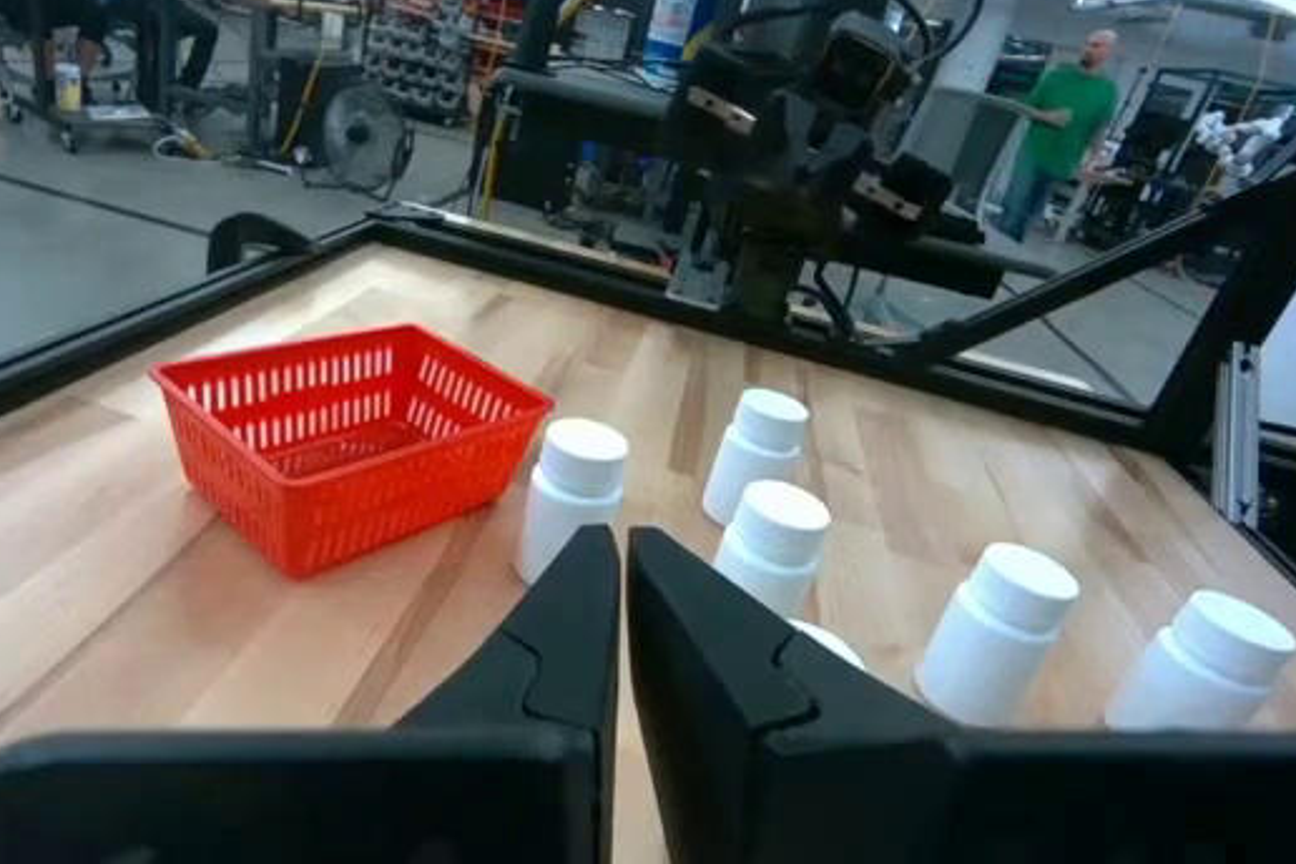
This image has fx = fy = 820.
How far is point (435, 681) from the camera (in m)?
0.333
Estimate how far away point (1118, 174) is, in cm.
334.3
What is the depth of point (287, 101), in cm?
354.5
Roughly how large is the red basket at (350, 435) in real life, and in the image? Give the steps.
Actual size ~ 17.8 cm
Opposite edges: (186, 478), (538, 420)
Apparent size = sqrt((538 - 186)**2 + (478 - 420)**2) = 357 px
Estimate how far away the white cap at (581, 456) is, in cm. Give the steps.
Actual size ~ 3.5 cm
Opposite edges: (544, 449), (623, 465)
Apparent size = sqrt((623 - 544)**2 + (465 - 449)**2) = 81 px
Depth = focal length * actual size / apparent size = 820 * 3.5 / 81 = 35.4 cm
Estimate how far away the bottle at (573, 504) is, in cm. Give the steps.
Actual size ~ 4.1 cm
Opposite edges: (527, 496), (616, 512)
Apparent size = sqrt((616 - 527)**2 + (512 - 496)**2) = 90 px
Depth = focal length * actual size / apparent size = 820 * 4.1 / 90 = 37.4 cm
